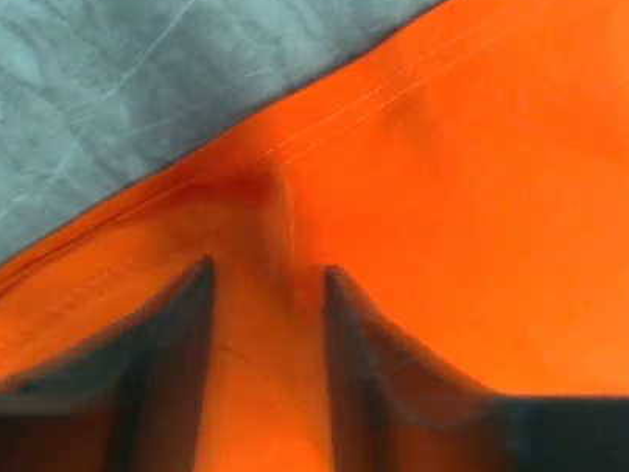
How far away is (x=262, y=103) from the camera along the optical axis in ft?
0.53

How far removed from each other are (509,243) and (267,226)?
0.306 feet

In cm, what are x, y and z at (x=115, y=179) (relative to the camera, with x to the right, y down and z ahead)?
(-5.1, -1.5, 15.5)

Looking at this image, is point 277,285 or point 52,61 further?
point 277,285

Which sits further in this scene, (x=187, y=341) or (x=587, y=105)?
(x=587, y=105)

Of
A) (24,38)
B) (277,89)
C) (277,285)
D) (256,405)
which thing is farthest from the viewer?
(256,405)

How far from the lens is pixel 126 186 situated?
6.19 inches

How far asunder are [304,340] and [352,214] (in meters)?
0.04

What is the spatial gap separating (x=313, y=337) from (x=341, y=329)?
94 millimetres

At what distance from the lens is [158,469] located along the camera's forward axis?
0.292 feet

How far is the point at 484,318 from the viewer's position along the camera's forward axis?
23.0cm

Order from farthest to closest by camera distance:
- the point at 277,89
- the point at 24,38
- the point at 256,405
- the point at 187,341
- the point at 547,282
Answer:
the point at 547,282, the point at 256,405, the point at 277,89, the point at 24,38, the point at 187,341

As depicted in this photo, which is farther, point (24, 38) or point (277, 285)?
point (277, 285)

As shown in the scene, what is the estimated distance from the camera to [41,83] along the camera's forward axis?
0.14m

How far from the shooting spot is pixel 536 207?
0.21 meters

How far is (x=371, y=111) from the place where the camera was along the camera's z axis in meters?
0.17

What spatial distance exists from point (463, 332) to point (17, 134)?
0.16 m

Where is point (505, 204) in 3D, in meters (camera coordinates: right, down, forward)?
(0.064, -0.011, 0.207)

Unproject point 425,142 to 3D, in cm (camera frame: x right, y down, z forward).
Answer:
(3.3, -2.8, 18.3)

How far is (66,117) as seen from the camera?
143 mm

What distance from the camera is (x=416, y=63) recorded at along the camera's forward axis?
0.17 m

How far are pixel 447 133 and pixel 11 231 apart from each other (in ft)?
0.41

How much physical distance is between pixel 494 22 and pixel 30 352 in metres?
0.16
